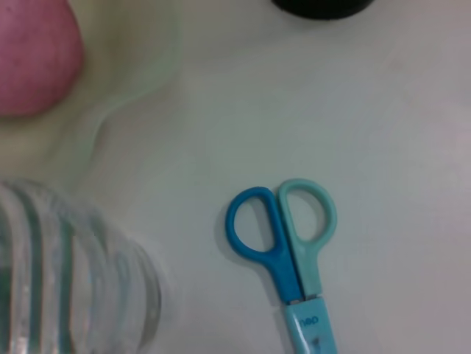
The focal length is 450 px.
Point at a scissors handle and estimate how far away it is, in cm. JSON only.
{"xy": [277, 259], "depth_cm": 20.5}
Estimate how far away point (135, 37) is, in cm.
21.5
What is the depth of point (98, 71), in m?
0.22
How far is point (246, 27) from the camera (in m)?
0.24
